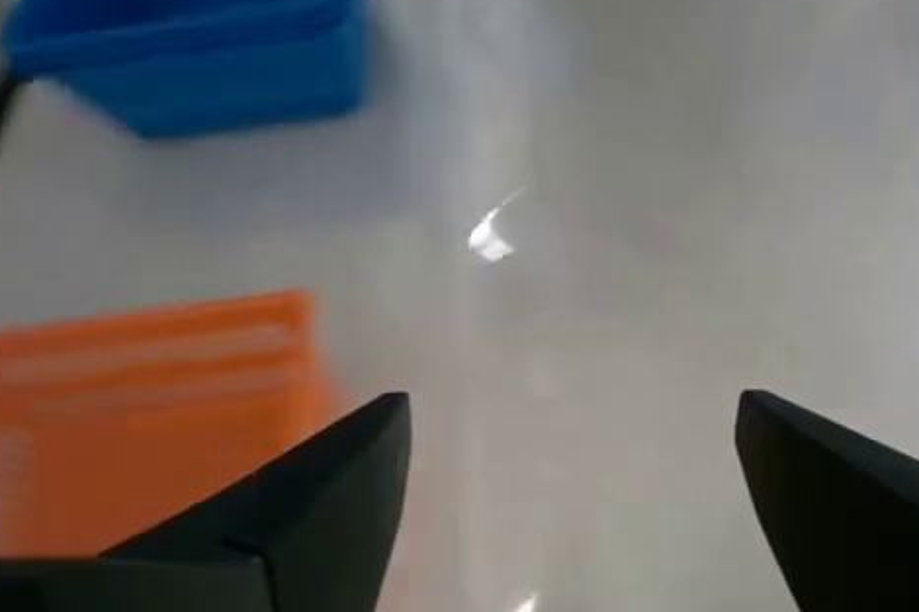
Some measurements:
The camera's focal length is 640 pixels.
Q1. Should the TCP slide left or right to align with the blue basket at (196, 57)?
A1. left

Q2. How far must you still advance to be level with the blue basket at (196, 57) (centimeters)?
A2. 22

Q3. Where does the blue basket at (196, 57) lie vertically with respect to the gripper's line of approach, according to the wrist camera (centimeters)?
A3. 7 up

